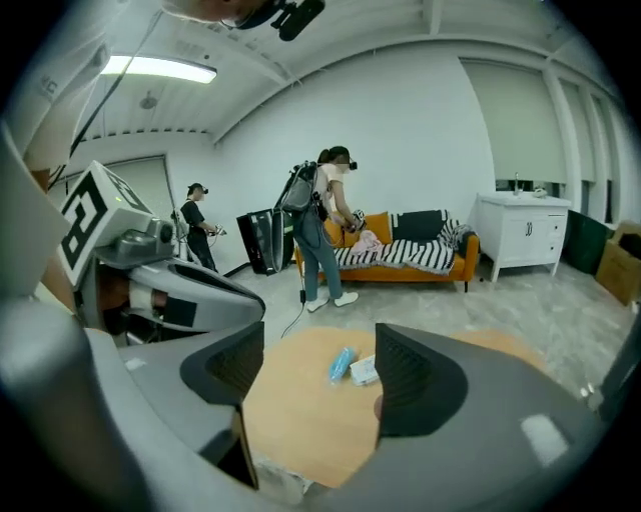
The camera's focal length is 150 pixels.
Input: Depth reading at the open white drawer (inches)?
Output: not in frame
Input: Where in the image do you see a blue wrapper, and how far from the camera (in inches)?
Output: [343, 363], 16.1 inches
Input: How far into the scene is the orange sofa, counting from the camera (inches)?
Output: 45.4 inches
